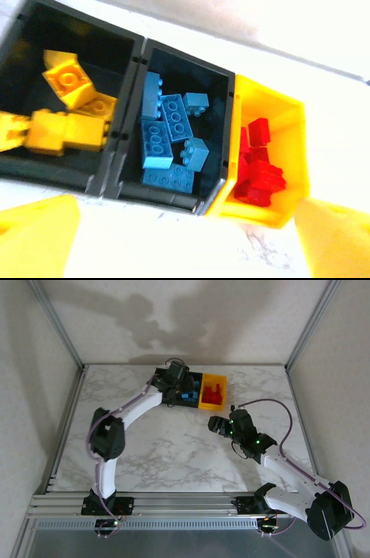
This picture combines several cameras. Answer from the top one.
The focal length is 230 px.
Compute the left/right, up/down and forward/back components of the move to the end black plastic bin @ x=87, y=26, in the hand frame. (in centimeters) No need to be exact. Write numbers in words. Eleven centimetres to the left, then six centimetres up, then twenty centimetres forward
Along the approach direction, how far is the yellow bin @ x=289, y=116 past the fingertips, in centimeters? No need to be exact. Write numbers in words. Twenty-four centimetres
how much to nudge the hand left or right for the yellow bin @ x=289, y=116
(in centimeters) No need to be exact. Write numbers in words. Fifteen centimetres to the right
